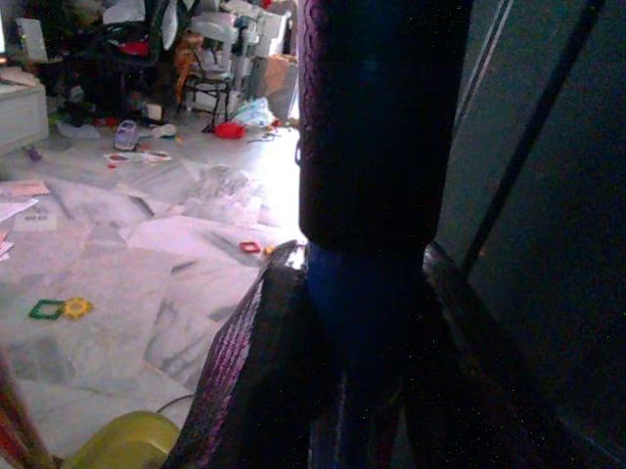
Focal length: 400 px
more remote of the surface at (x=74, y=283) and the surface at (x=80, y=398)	The surface at (x=74, y=283)
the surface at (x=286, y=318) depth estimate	6.2 cm
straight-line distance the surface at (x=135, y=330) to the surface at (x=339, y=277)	112.4 cm
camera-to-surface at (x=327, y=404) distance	7.6 cm
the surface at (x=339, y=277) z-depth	6.3 cm
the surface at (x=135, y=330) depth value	104.9 cm
